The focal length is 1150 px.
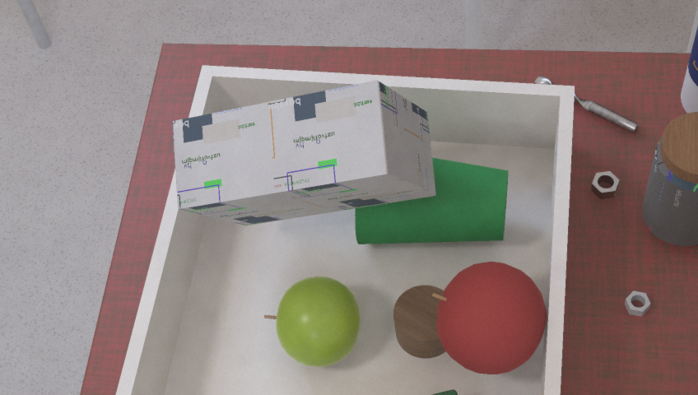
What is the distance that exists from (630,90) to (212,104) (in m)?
0.355

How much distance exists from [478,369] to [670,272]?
0.192m

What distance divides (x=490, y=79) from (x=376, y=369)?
0.949ft

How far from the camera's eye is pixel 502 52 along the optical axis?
1.018 m

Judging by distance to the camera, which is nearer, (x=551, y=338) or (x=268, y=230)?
(x=551, y=338)

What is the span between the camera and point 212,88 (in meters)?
0.939

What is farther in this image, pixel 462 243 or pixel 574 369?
pixel 462 243

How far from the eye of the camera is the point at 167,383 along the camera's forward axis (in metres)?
0.871

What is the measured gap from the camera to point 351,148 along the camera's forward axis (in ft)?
2.484

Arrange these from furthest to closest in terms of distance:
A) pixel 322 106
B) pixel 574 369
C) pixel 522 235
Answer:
pixel 522 235 → pixel 574 369 → pixel 322 106

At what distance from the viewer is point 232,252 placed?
92.8 cm

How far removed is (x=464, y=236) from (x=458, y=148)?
0.374 ft

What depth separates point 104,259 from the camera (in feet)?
6.613

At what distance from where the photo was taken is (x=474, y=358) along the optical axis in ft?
2.579

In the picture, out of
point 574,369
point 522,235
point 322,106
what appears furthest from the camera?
point 522,235

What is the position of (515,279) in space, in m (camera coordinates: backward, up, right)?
(-0.790, -0.056, 0.114)

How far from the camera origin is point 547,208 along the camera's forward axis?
3.032 ft

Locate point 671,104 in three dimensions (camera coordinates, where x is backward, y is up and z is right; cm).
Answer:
(-97.1, 7.8, 27.2)

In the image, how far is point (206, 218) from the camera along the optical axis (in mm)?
948

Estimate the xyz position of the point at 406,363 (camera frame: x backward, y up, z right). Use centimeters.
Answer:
(-86.3, -12.4, 4.3)

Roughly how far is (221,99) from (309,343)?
0.805ft

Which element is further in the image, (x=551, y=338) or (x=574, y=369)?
(x=574, y=369)

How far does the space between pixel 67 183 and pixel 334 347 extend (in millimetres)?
1387
